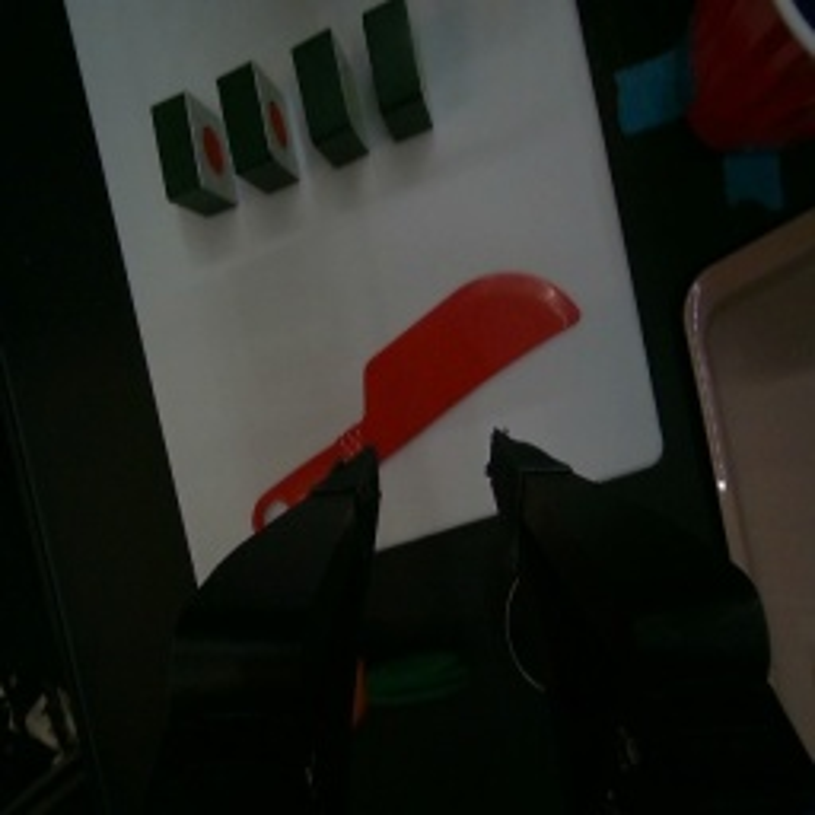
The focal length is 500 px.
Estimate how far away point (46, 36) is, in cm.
30.0
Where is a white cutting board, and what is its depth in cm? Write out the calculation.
Position in the image: (262, 319)
Endpoints: (135, 292), (612, 195)
Apparent size = √((612 - 135)² + (292 - 195)²) = 487 px
Actual size ≈ 27.1 cm
Depth = focal length · actual size / apparent size = 500 · 27.1 / 487 = 27.8 cm
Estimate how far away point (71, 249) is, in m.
0.303
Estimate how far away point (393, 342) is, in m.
0.272
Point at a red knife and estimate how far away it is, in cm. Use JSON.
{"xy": [498, 319], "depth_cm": 26.2}
